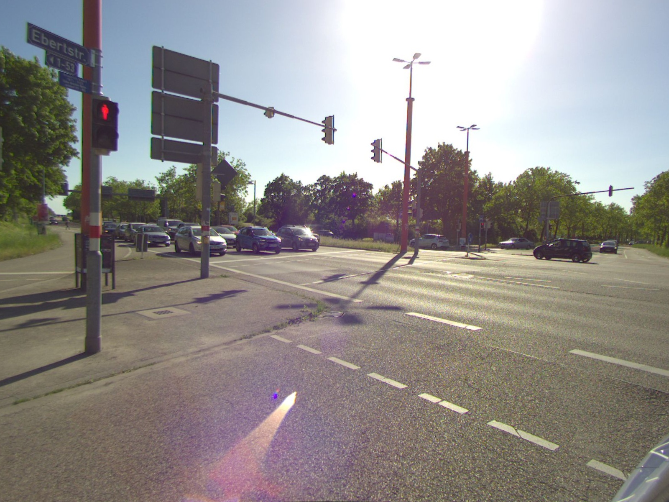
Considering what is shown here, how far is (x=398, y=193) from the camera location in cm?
6223

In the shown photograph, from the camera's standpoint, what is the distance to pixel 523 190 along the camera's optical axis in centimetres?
6109

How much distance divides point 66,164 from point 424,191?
140ft

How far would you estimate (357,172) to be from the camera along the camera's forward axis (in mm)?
72702

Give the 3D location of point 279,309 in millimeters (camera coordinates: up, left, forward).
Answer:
(-1054, 1040, 7779)

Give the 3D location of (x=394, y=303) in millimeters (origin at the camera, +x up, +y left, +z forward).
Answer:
(-1080, -1279, 8917)

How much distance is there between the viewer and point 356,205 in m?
75.3

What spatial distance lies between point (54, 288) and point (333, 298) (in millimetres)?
6463

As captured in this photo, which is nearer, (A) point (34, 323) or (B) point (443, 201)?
(A) point (34, 323)

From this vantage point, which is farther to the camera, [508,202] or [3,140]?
[508,202]

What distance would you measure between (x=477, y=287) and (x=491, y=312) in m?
3.56

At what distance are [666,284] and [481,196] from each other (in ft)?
153

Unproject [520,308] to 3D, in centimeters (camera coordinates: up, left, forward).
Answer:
(-114, -386, 866)

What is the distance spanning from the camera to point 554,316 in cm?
792

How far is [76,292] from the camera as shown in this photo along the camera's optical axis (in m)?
9.05

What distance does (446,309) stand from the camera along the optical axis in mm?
8412

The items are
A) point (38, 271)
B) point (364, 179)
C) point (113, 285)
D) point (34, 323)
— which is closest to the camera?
point (34, 323)

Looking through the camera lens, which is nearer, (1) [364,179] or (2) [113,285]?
(2) [113,285]

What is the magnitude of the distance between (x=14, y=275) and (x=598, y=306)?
15057mm

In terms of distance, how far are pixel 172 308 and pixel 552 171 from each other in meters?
77.0

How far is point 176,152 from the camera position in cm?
1235

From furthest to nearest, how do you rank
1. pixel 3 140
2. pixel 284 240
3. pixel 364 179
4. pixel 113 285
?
pixel 364 179 → pixel 284 240 → pixel 113 285 → pixel 3 140

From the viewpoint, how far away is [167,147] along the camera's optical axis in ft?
40.2
